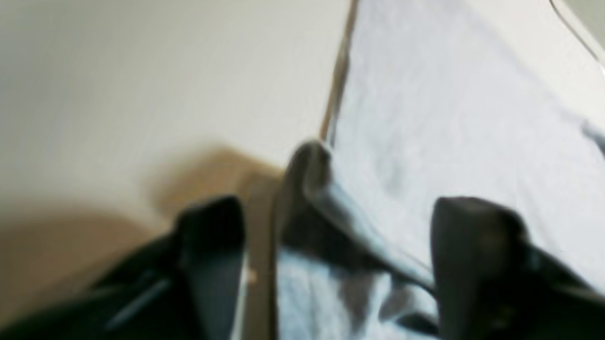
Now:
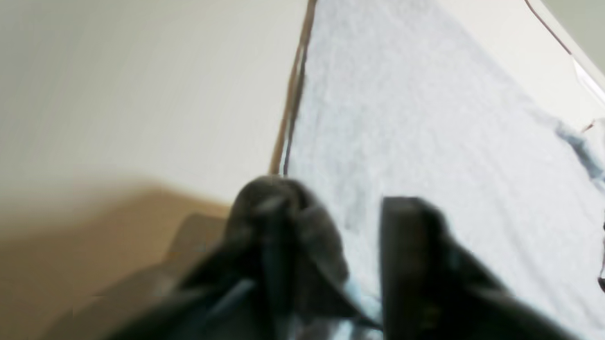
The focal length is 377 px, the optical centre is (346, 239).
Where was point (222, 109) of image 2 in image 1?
[277, 85]
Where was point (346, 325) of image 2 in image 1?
[386, 277]
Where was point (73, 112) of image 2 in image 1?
[155, 78]
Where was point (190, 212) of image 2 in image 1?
[249, 171]
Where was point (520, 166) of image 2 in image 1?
[547, 159]
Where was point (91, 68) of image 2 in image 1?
[169, 42]
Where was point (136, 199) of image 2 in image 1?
[206, 156]
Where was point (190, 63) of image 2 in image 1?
[250, 43]
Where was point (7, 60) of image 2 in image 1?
[102, 30]
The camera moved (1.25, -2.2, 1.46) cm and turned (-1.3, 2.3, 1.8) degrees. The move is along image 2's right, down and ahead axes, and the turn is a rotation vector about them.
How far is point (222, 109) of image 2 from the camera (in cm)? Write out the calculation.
Same point in image 1: (277, 85)
Lens distortion: small
With the camera's turn undone = (277, 85) rotated by (1.3, -2.3, -1.8) degrees = (255, 76)
Shift in x = 255 - 222 = 33 px
Pixels from centre = 255 - 346 = -91 px
Depth = (focal length * move right - pixels from centre * move ahead) / shift = (377 * 1.25 - (-91) * 1.46) / 33 = (471.25 - (-132.86)) / 33 = 604.11 / 33 = 18.3 cm
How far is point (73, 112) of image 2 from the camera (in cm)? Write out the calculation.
Same point in image 1: (155, 78)
Lens distortion: small
With the camera's turn undone = (155, 78) rotated by (1.3, -2.3, -1.8) degrees = (128, 71)
Shift in x = 128 - 73 = 55 px
Pixels from centre = 128 - 346 = -218 px
Depth = (focal length * move right - pixels from centre * move ahead) / shift = (377 * 1.25 - (-218) * 1.46) / 55 = (471.25 - (-318.28)) / 55 = 789.53 / 55 = 14.4 cm
